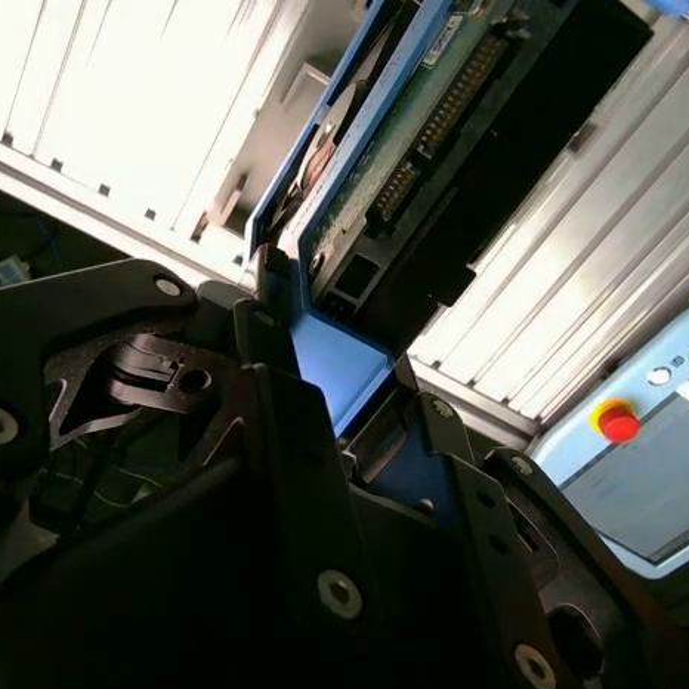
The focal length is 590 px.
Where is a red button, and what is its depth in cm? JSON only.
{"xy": [620, 425], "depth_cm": 48.3}
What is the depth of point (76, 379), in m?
0.094
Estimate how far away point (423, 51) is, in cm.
13.6
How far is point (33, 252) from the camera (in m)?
1.350
